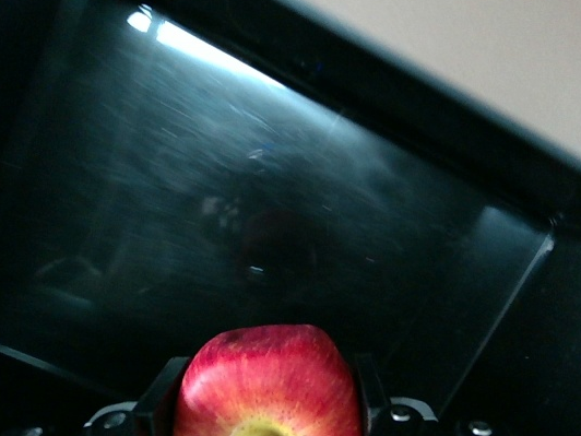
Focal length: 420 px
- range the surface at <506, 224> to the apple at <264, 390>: 191mm
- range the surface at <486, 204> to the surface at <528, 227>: 31mm
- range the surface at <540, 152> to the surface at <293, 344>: 126mm
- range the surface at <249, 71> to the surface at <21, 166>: 137mm
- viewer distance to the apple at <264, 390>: 126mm
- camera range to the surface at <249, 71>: 228mm
